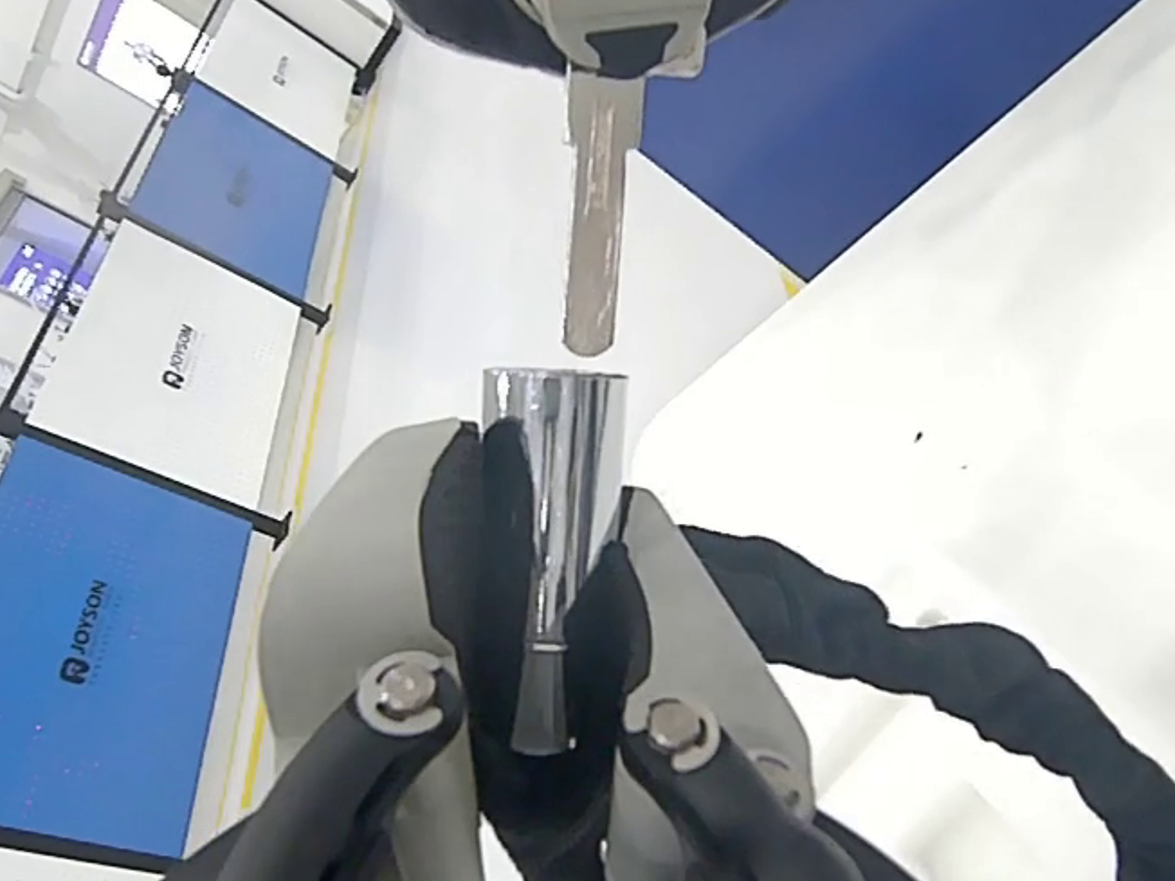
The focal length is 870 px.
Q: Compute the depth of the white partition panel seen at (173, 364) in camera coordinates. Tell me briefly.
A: Depth: 388.8 cm.
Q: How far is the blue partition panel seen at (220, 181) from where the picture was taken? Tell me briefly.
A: It's about 471.4 cm away.
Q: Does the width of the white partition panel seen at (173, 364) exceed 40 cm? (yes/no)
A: Yes.
